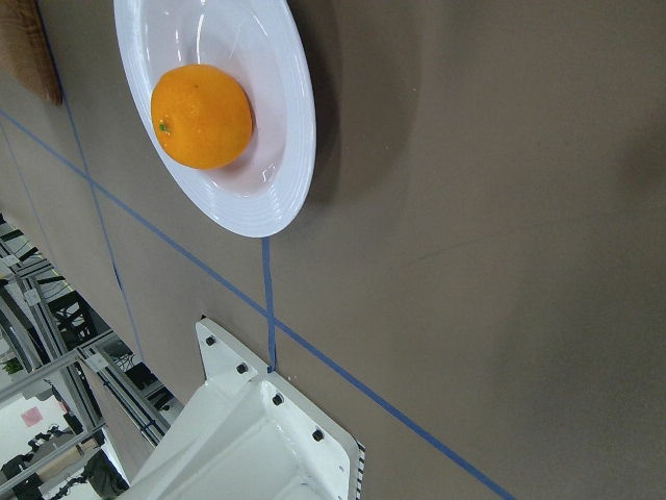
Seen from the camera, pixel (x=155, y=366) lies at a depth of 87.5 centimeters.
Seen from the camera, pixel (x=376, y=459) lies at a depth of 45.1 centimeters.
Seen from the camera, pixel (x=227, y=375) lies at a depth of 59.0 centimeters.
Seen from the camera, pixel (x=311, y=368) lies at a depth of 46.2 centimeters.
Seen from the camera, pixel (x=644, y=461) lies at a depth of 25.0 centimeters.
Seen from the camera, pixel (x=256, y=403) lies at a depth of 52.9 centimeters.
